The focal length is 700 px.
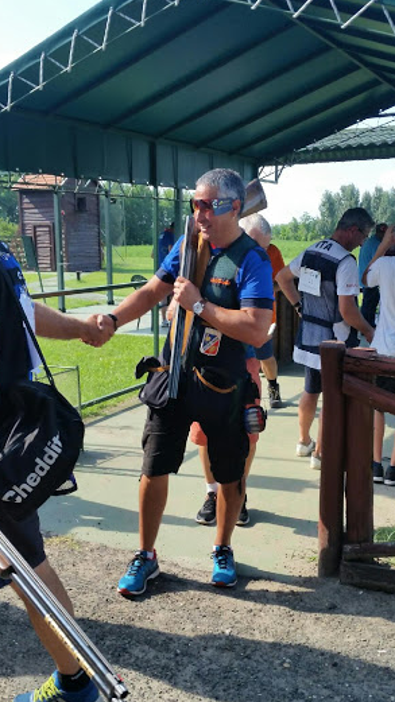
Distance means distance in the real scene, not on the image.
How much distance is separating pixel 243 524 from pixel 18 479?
2370mm

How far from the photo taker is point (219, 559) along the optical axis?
3.56 metres

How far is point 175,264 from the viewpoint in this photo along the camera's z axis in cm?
345

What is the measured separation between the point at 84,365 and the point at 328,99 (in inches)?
216

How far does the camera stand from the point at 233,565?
3.56 m

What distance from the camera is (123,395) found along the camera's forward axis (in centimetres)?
775

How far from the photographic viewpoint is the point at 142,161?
9.30m

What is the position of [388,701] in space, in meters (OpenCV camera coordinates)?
(0.73, 1.34, 2.64)

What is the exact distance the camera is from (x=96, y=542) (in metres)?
4.06

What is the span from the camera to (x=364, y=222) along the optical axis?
480 cm

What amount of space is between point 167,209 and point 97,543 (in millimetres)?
39043

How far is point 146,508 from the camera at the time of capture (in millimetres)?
3414

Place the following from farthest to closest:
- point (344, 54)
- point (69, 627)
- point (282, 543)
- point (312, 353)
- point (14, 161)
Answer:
point (344, 54)
point (14, 161)
point (312, 353)
point (282, 543)
point (69, 627)

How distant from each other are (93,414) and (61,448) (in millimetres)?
4675

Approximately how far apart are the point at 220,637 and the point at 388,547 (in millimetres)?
935

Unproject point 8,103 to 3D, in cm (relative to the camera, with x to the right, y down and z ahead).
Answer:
(-163, -214, 607)

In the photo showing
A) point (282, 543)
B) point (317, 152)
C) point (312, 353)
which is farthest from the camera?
point (317, 152)

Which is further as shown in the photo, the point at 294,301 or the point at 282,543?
the point at 294,301

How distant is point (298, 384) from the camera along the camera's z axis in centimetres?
827

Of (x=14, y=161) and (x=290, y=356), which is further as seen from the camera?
(x=290, y=356)

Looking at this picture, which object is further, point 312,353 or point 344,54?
point 344,54

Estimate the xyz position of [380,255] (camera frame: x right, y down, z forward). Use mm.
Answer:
(1563, -815, 5956)

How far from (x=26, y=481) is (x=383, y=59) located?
7445mm
